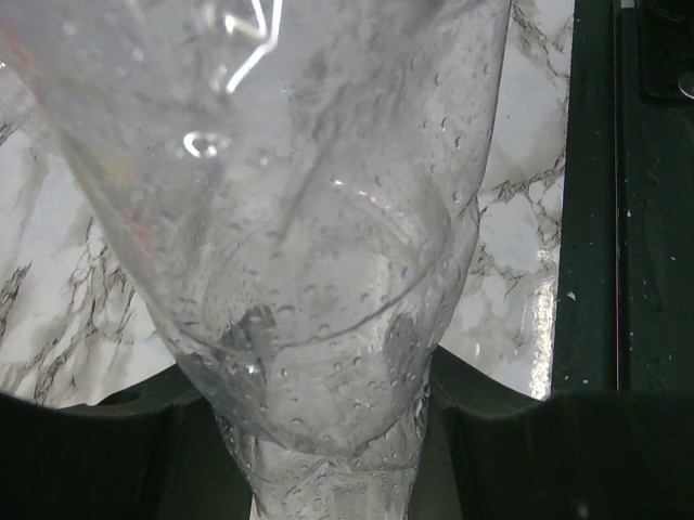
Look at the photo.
the point at (x=664, y=237) range from camera - 26 cm
Euclidean distance the point at (x=30, y=321) to the point at (x=67, y=303) - 3 cm
distance camera to the point at (x=67, y=303) - 30 cm
